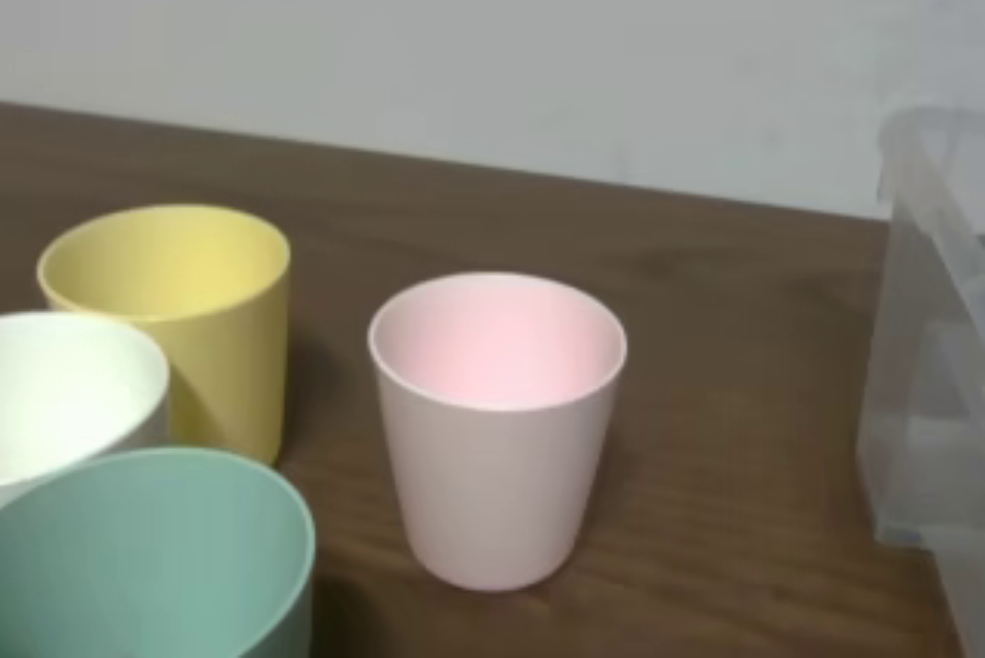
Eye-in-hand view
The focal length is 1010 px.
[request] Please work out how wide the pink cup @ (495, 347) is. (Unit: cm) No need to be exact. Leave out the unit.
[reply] 7
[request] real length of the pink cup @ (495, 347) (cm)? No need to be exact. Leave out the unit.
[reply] 10
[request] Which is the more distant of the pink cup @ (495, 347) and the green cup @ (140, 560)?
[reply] pink cup
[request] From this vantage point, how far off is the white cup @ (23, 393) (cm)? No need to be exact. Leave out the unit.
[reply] 29
